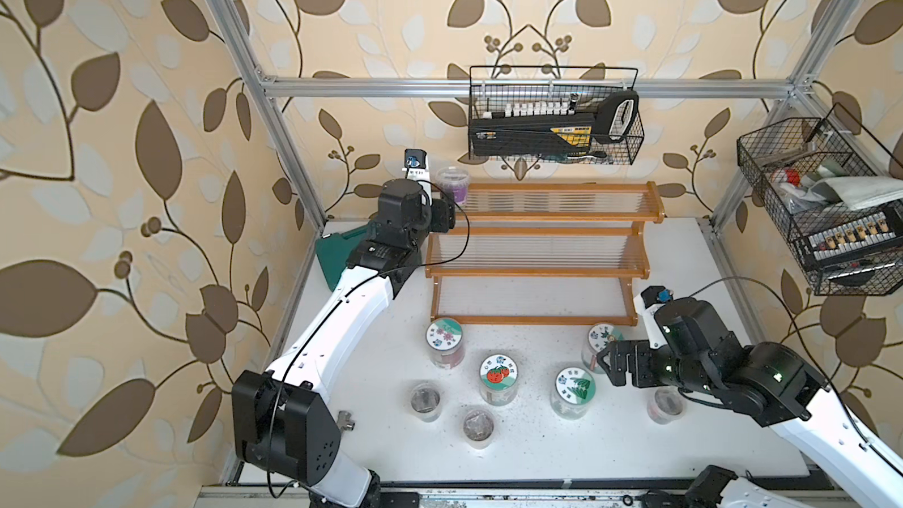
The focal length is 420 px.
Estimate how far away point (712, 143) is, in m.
1.053
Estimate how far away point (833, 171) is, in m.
0.762
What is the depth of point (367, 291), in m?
0.537
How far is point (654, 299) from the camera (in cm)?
62.2
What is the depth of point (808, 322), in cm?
92.2
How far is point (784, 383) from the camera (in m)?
0.445
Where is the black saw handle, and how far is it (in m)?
(610, 102), 0.841 m
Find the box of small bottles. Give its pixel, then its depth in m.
(874, 234), 0.666 m
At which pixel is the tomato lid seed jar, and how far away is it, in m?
(498, 373), 0.841 m
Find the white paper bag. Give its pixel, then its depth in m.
(857, 192), 0.649 m
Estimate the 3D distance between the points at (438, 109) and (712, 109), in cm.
65.1
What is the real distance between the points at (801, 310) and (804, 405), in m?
0.633
